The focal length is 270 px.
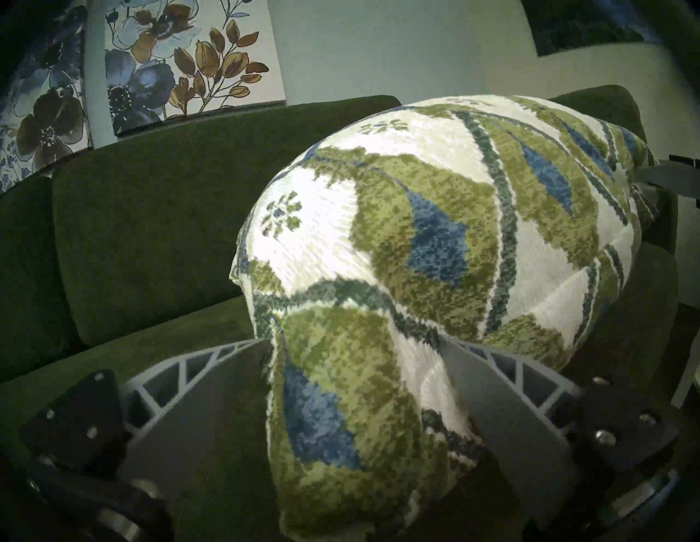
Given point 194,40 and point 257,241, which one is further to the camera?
point 194,40

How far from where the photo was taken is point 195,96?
80.0 centimetres

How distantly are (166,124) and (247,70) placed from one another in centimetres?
34.1

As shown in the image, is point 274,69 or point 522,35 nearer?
point 274,69

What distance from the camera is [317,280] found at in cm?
10.8

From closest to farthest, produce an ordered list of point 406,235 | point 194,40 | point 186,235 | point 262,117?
1. point 406,235
2. point 186,235
3. point 262,117
4. point 194,40

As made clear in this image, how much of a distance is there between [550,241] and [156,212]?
634 millimetres

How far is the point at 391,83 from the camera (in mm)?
1118

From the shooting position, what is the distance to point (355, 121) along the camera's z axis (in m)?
0.704

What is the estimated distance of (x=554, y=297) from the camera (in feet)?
0.409

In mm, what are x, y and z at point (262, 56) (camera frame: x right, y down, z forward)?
(-312, -777, 855)

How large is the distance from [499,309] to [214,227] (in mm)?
557

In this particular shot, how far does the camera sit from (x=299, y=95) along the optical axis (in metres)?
0.972

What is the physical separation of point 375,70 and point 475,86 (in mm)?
656

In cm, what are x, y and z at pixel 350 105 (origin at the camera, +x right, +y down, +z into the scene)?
(0.6, -46.8, 72.3)

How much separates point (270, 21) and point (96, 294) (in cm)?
106.7

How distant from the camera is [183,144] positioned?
1.802 ft

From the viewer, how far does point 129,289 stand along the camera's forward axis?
0.479 meters

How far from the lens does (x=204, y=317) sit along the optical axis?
0.472 meters

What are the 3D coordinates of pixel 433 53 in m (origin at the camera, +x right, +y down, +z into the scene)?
(0.423, -1.078, 1.171)

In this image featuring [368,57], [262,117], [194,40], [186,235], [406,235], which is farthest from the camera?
[368,57]

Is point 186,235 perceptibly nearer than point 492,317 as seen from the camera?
No

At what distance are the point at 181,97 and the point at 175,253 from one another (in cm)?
64.8
